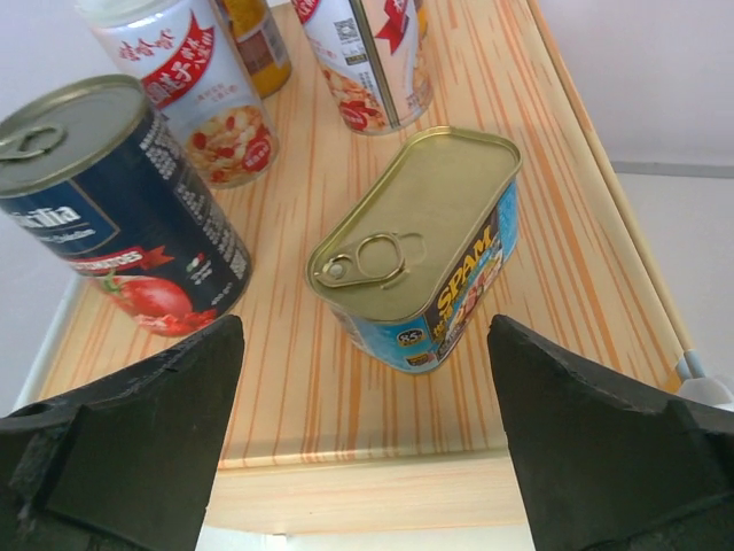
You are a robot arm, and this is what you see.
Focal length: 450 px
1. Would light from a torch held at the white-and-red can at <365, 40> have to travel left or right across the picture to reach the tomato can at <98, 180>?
left
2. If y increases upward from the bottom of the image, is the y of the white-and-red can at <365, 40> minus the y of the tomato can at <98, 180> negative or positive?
positive
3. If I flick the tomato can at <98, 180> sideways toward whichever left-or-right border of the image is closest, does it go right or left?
left
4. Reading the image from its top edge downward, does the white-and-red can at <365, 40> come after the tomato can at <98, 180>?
no
